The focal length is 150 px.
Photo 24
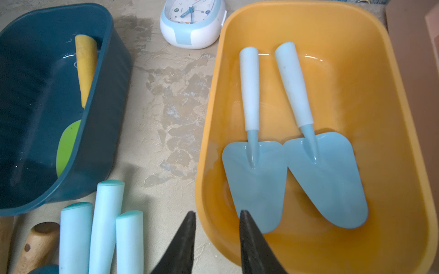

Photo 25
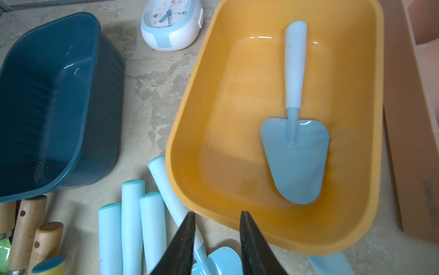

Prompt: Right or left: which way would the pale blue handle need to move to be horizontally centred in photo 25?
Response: left

